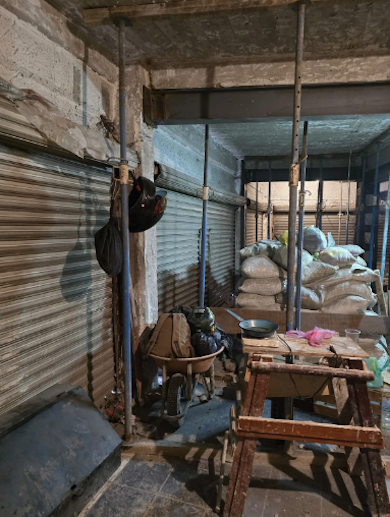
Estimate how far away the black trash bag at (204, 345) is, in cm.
375.4
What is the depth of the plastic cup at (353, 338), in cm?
346.9
